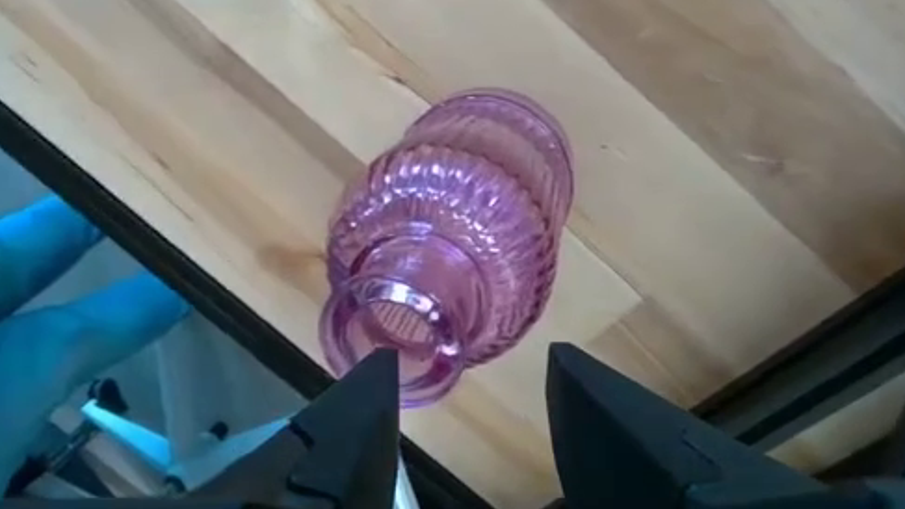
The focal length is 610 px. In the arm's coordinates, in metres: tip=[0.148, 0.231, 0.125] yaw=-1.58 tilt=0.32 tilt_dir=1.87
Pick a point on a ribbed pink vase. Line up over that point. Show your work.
Ribbed pink vase: pixel (448, 220)
Spot straight below the gripper: (507, 289)
Error right in the image: about -0.014 m
Error up in the image: about 0.015 m
Image right, in the arm's axes = (cos(yaw), sin(yaw)) = (cos(-1.58), sin(-1.58)) = (-0.009, -1.000)
Image up, in the arm's axes = (-sin(yaw), cos(yaw)) = (1.000, -0.009)
Move = error right * image right + error up * image up = -0.014 * (-0.009, -1.000) + 0.015 * (1.000, -0.009) = (0.015, 0.014) m
New position = tip + move = (0.148, 0.231) + (0.015, 0.014) = (0.163, 0.245) m
Length of the move = sqrt(0.015^2 + 0.014^2) = 0.021 m
Lined up before the move (within 0.02 m)? 0.021 >= 0.02, so no
